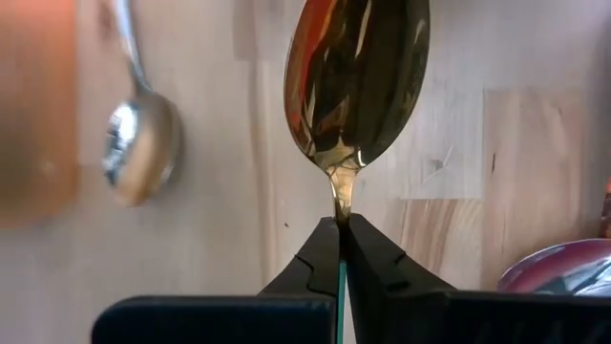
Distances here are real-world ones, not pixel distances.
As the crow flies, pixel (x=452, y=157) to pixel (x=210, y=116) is 4.3 in.
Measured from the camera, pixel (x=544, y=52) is 5.2 in away.
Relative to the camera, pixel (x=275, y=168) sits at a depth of 5.5 in.
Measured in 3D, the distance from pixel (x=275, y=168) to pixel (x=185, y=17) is 3.1 in.
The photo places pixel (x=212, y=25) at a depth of 5.4 in.
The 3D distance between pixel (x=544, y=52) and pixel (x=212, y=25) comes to 5.7 in.
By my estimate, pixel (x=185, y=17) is 5.5 in from the camera.
